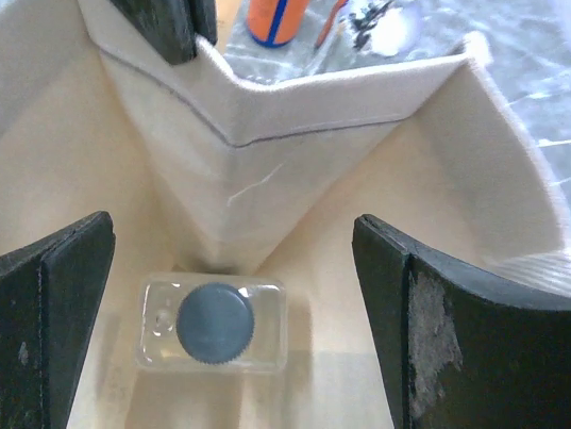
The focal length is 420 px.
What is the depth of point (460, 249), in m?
0.135
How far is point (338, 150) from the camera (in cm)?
15.8
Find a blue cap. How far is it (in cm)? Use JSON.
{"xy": [214, 325], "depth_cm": 17.9}
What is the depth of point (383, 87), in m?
0.125
